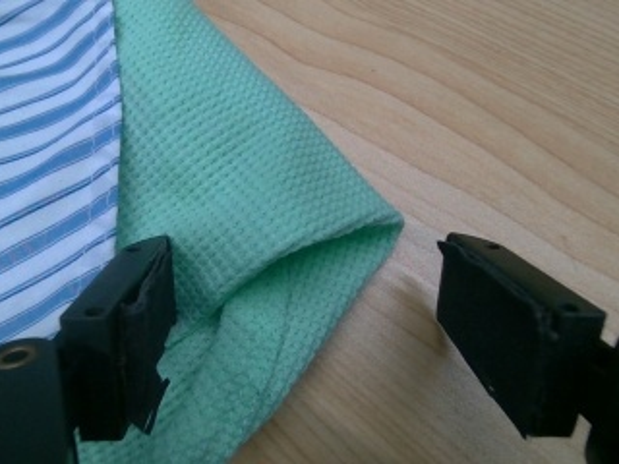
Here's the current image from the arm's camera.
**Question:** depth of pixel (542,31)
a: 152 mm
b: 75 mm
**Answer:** a

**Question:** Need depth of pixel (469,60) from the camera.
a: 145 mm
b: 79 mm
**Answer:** a

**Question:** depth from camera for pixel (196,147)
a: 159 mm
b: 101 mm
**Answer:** b

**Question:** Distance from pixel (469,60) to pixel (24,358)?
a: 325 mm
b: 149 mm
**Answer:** b

